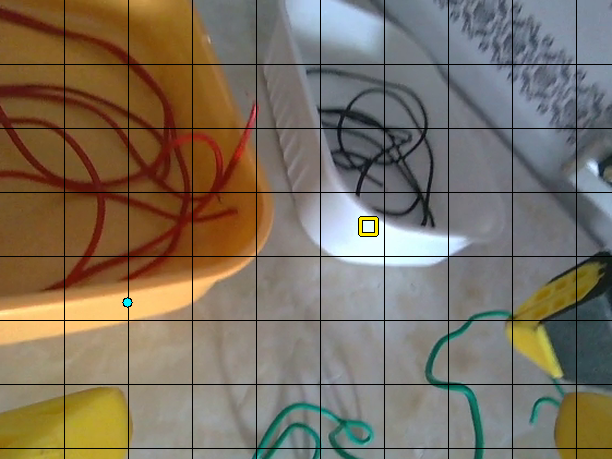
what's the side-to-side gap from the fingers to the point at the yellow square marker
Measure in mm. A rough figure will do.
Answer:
Right: 16 millimeters
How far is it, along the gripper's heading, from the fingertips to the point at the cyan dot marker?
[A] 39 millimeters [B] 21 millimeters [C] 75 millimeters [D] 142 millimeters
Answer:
C
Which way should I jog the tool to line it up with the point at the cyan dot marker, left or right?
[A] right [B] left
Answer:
B
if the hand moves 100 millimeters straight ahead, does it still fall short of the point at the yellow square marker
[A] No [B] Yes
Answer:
B
